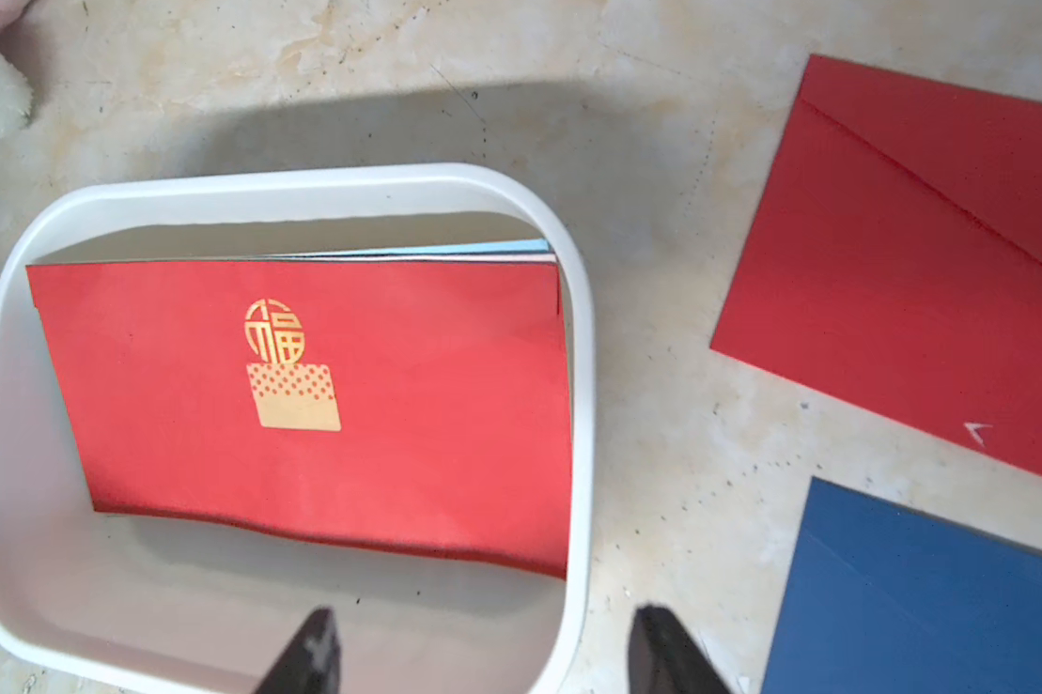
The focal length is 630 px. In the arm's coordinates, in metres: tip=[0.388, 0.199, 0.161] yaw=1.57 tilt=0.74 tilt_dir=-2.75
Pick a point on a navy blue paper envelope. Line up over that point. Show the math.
Navy blue paper envelope: pixel (977, 679)
Going straight down, the gripper lands at: (571, 547)
Error right in the picture ≈ 0.112 m
Error up in the picture ≈ -0.038 m
Picture right, in the arm's axes = (cos(yaw), sin(yaw)) = (cos(1.57), sin(1.57)) = (0.001, 1.000)
Picture up, in the arm's axes = (-sin(yaw), cos(yaw)) = (-1.000, 0.001)
Move = error right * picture right + error up * picture up = 0.112 * (0.001, 1.000) + (-0.038) * (-1.000, 0.001) = (0.038, 0.112) m
Target = tip + move = (0.388, 0.199) + (0.038, 0.112) = (0.426, 0.311) m
Distance to move = sqrt(0.038^2 + 0.112^2) = 0.118 m
Lined up to begin with (within 0.02 m)? 0.118 >= 0.02, so no
